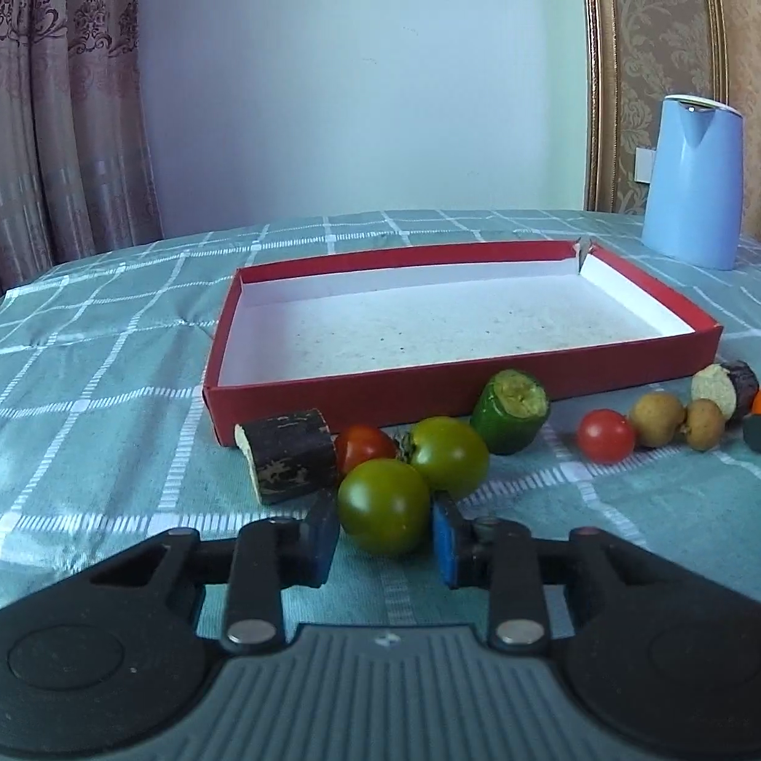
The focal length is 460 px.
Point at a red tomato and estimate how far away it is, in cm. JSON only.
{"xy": [606, 436], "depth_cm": 18.8}
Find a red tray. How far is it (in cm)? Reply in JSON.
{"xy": [374, 337], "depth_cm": 30.3}
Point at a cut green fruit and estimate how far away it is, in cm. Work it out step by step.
Position in the image: (510, 414)
Opposite edges: (481, 395), (538, 432)
Apparent size = sqrt((538 - 481)**2 + (432 - 395)**2) = 68 px
Real size ~ 3.1 cm
Depth = focal length * real size / apparent size = 460 * 3.1 / 68 = 21.0 cm
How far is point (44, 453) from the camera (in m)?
0.207
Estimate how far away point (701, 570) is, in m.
0.134
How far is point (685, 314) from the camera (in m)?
0.282
